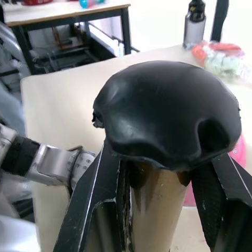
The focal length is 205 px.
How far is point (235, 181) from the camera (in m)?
0.064
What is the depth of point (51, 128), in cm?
52.5
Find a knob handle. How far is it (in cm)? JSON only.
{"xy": [167, 112], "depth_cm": 5.7}
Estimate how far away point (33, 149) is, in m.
0.321
